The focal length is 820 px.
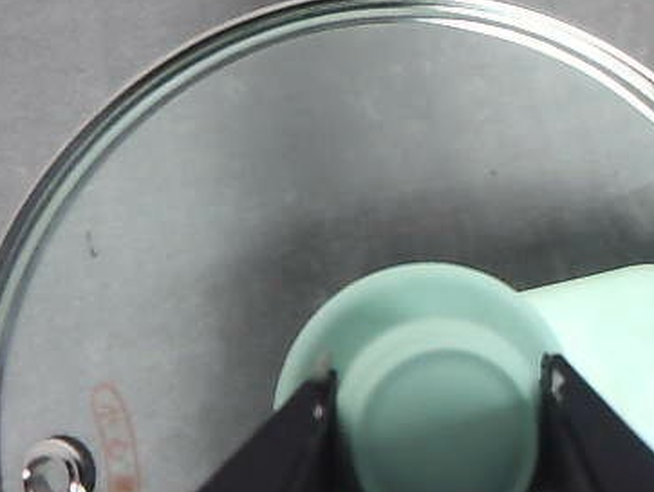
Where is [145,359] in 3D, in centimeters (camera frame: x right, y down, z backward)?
(-9.5, 5.9, -46.0)

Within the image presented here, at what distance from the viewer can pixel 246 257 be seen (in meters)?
0.47

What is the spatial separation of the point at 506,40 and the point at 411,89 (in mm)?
317

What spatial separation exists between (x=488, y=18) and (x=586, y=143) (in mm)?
332

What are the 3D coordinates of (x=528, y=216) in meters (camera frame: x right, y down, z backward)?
(0.117, -0.017, -0.468)

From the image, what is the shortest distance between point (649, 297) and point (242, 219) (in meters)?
0.22

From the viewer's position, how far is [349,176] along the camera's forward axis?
0.47 m

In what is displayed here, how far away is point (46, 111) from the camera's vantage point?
50.2 centimetres

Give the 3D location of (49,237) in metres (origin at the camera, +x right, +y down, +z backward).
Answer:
(-0.049, -0.002, -0.155)

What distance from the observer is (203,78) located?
0.512 feet

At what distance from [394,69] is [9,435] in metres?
0.36

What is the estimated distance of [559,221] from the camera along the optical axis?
469 mm

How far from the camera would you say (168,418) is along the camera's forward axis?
454 mm

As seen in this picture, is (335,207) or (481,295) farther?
(335,207)

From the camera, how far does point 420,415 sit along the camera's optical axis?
0.353 ft

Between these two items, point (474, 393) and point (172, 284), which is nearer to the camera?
point (474, 393)

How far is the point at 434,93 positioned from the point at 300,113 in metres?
0.08

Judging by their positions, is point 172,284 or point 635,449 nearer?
point 635,449

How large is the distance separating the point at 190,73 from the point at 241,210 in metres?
0.31

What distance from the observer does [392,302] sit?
120 mm

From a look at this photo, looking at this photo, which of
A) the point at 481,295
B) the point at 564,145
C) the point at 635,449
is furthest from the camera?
the point at 564,145

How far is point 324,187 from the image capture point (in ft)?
1.54

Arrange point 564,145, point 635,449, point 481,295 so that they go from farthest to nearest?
point 564,145, point 481,295, point 635,449
